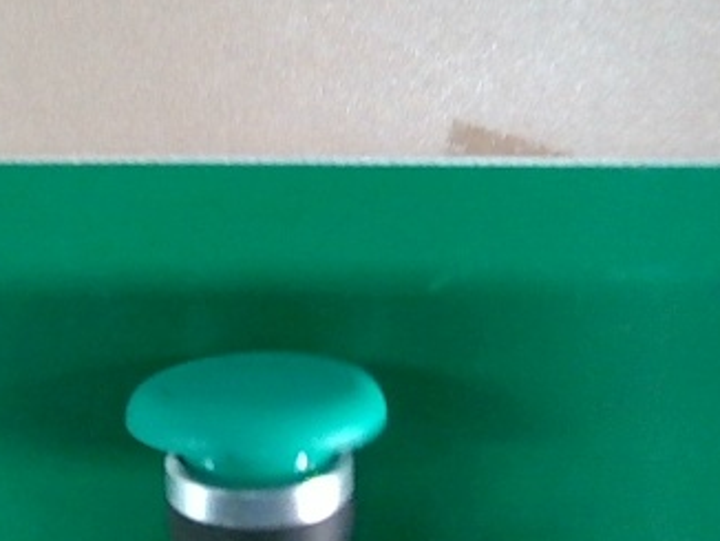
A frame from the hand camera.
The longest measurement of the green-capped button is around 4 cm.
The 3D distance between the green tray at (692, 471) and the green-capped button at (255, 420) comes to 7 cm.
